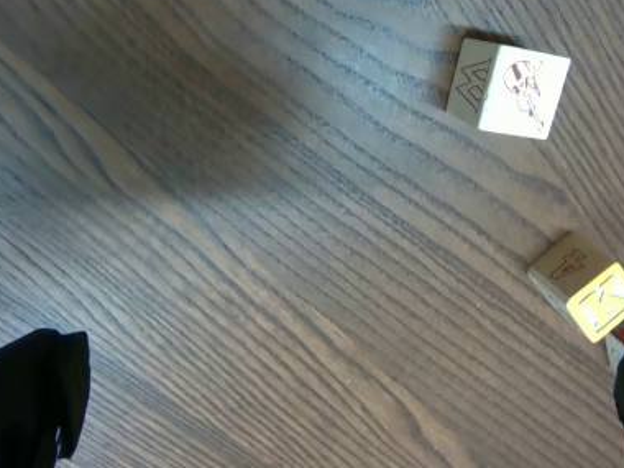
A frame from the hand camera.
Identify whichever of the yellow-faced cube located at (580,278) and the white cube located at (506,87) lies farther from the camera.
yellow-faced cube
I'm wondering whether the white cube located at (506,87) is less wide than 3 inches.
Yes
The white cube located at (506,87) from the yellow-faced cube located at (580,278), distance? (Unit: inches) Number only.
3.8
